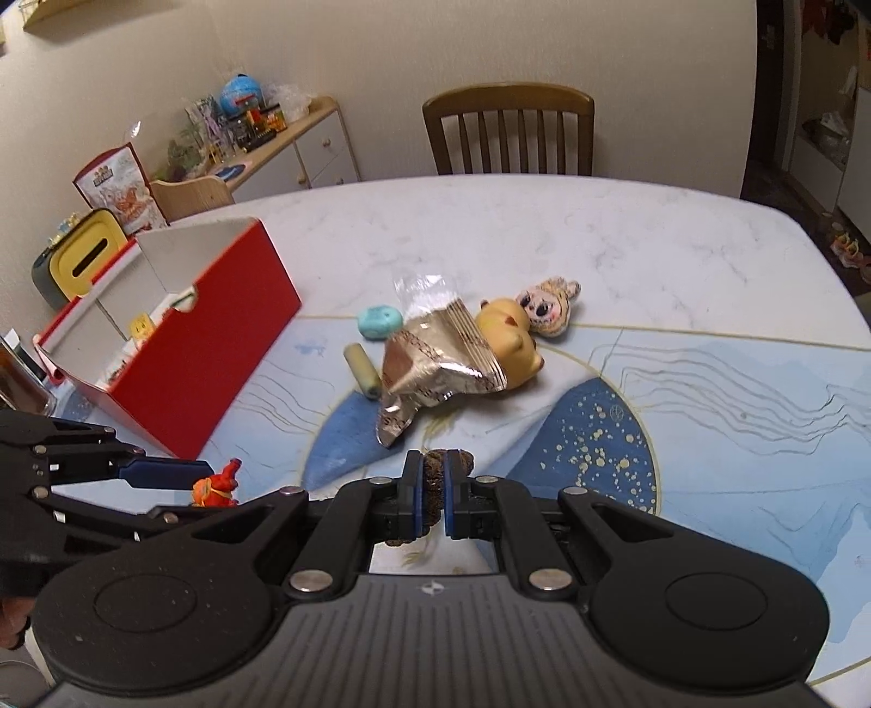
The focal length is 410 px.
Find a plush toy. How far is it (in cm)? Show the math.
Pixel: (503, 323)
Edges: (492, 300), (530, 379)
Apparent span = sqrt((530 - 492)**2 + (379 - 300)**2) = 88 px
Real span ~ 6.4 cm
Distance from the camera = focal length * real span / apparent span = 410 * 6.4 / 88 = 29.8 cm
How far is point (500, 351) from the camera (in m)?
0.262
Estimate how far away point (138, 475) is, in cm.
17.1
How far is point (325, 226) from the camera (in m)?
0.522
